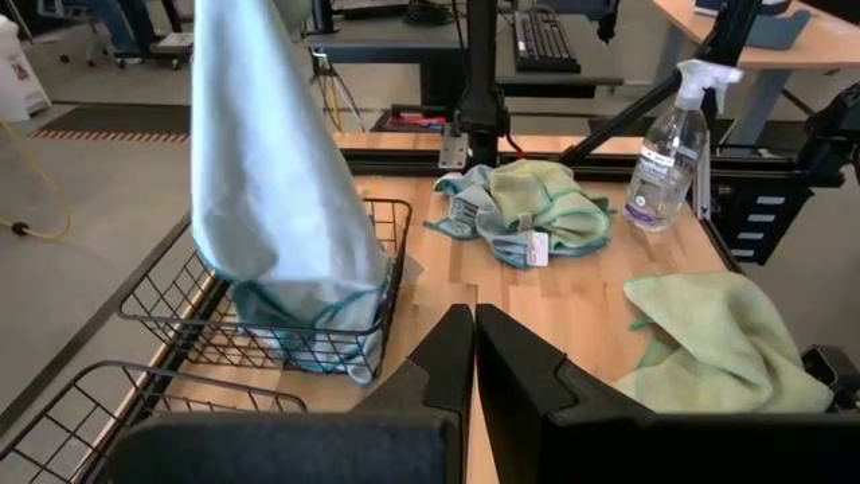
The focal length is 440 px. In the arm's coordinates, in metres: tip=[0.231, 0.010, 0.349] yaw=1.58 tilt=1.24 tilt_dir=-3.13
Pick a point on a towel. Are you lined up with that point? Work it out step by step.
Towel: pixel (269, 175)
Going straight down, the gripper lands: below the picture
Error right in the picture ≈ -0.159 m
Error up in the picture ≈ 0.272 m
Picture right, in the arm's axes = (cos(yaw), sin(yaw)) = (cos(1.58), sin(1.58)) = (-0.009, 1.000)
Picture up, in the arm's axes = (-sin(yaw), cos(yaw)) = (-1.000, -0.009)
Move = error right * picture right + error up * picture up = -0.159 * (-0.009, 1.000) + 0.272 * (-1.000, -0.009) = (-0.271, -0.161) m
Target = tip + move = (0.231, 0.010) + (-0.271, -0.161) = (-0.040, -0.151) m
Length of the move = sqrt((-0.271)^2 + (-0.161)^2) = 0.315 m
Lined up (within 0.02 m)? 0.315 >= 0.02, so no
